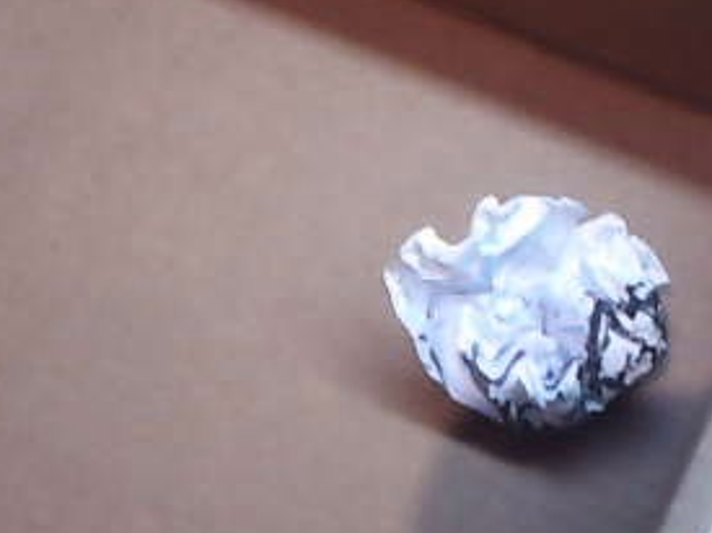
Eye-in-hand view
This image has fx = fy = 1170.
Looking at this photo, what's the depth of the surface at x=172, y=500? Approximately 0.204 m.
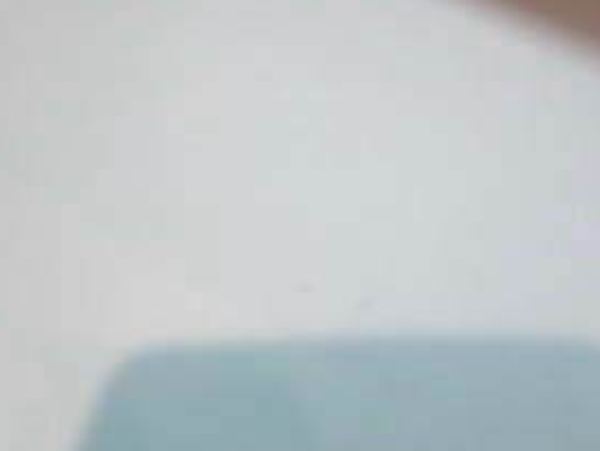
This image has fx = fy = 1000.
Looking at this photo, what's the depth of the surface at x=467, y=29? Approximately 0.152 m.
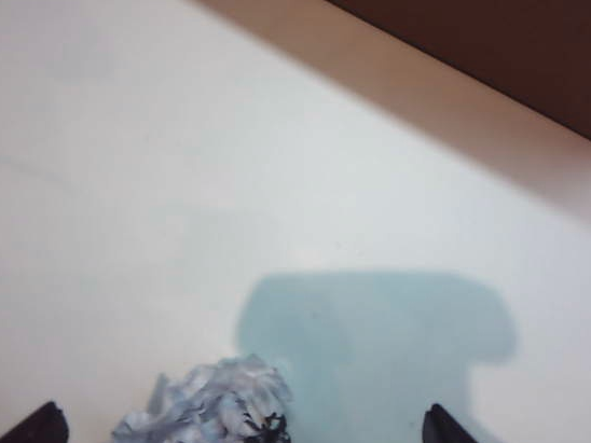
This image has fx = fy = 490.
Looking at this photo, what's the depth of the surface at x=106, y=56? Approximately 0.195 m.
